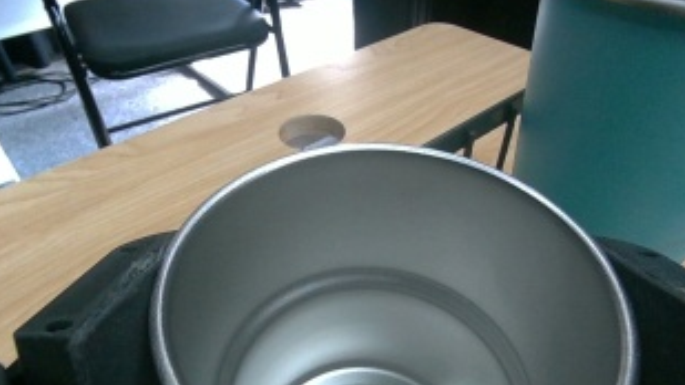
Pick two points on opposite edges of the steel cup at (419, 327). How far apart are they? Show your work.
Real size ≈ 7.2 cm
Edge pixels: (151, 327), (632, 327)
Size in the image = 632 − 151 = 481 px
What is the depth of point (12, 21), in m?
1.403
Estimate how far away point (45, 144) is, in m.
1.447
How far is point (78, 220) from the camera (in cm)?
29.0
